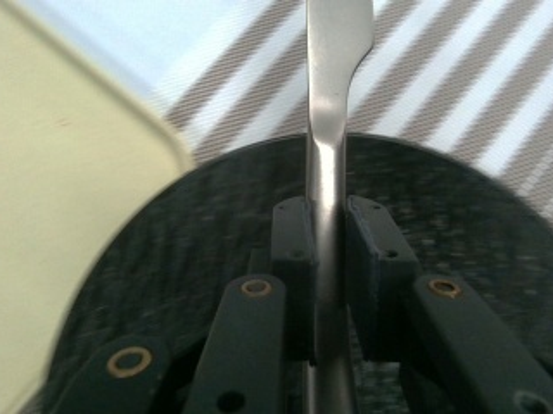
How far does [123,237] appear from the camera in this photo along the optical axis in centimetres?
14.8

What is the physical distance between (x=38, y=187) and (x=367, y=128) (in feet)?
0.508

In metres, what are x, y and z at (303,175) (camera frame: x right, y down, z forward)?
(0.011, -0.013, 0.149)

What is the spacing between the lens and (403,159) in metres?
0.141

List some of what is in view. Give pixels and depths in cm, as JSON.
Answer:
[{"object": "plate", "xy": [177, 250], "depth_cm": 14.9}, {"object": "utensil", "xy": [332, 104], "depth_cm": 10.1}]

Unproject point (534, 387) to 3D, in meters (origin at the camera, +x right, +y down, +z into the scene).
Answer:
(0.033, 0.023, 0.046)

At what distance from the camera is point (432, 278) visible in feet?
0.235

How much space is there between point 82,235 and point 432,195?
0.499 ft

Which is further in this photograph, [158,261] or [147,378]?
[158,261]

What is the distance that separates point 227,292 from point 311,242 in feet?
0.072

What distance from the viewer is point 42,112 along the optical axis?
186 millimetres

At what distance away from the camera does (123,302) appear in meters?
0.147

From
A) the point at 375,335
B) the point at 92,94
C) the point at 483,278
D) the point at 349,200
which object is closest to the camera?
the point at 375,335

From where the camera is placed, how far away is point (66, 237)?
0.571ft

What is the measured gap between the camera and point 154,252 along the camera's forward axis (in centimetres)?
14.9

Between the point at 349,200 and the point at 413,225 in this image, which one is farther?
the point at 413,225

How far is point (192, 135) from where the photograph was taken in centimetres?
17.7

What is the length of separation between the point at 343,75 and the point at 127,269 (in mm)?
107
